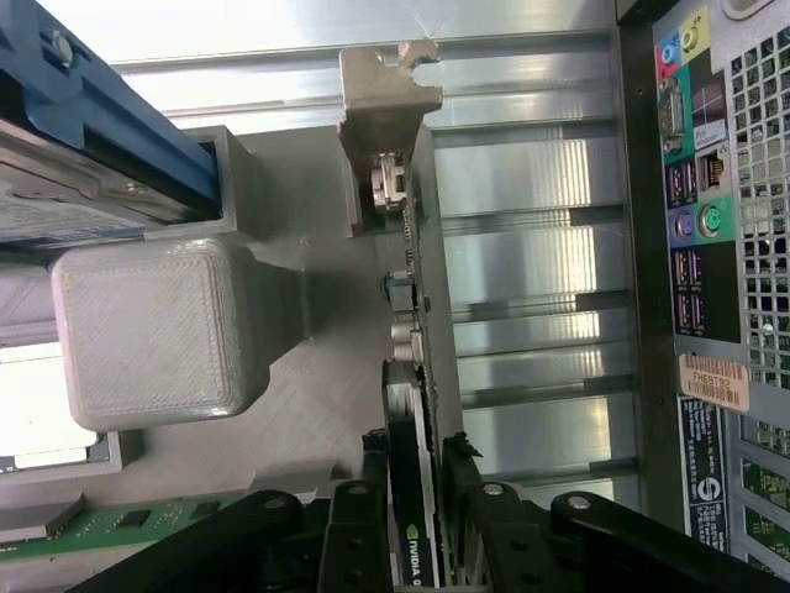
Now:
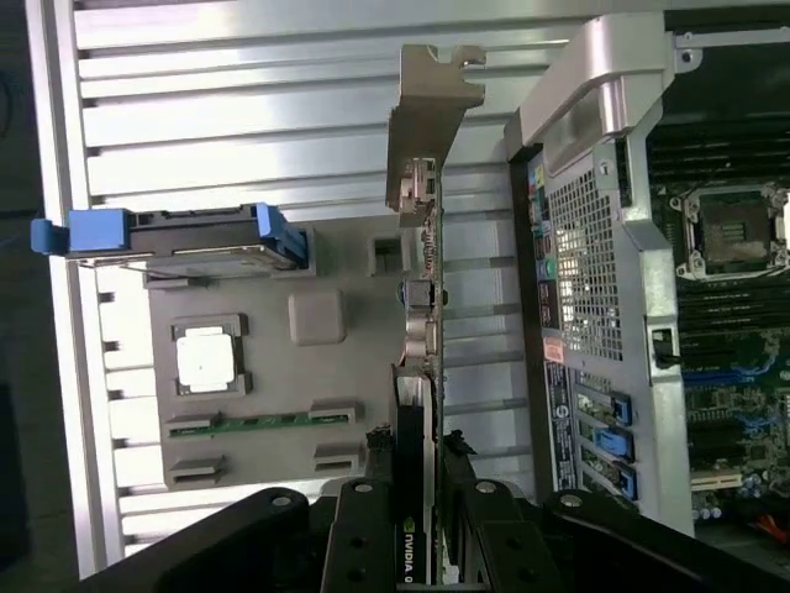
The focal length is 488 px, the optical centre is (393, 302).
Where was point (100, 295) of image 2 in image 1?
out of view
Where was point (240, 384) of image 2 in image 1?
[111, 450]
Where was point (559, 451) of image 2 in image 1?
hidden
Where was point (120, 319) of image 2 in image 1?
out of view
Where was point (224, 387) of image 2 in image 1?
[80, 456]
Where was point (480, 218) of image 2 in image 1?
[553, 136]
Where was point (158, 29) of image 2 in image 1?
out of view
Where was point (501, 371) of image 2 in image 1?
[589, 413]
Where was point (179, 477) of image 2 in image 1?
out of view
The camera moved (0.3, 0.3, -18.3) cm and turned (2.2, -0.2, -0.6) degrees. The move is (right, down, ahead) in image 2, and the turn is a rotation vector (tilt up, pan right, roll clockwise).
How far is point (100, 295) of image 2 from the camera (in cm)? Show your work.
Same point in image 1: out of view, so can't triangulate
Depth by eye ≈ 40.1 cm
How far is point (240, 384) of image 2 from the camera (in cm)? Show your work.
Same point in image 1: (111, 450)
Lens distortion: small
Corrected for the turn = (111, 450) rotated by (-2.2, 0.2, 0.6) degrees = (108, 467)
Shift in x = 108 - 240 = -132 px
Pixels from centre = 108 - 393 = -285 px
Depth = (focal length × move right - pixels from centre × move ahead) / shift = (488 × 0.3 - (-285) × (-18.3)) / (-132) = (146.4 - 5215.5) / (-132) = -5069.1 / (-132) = 38.4 cm
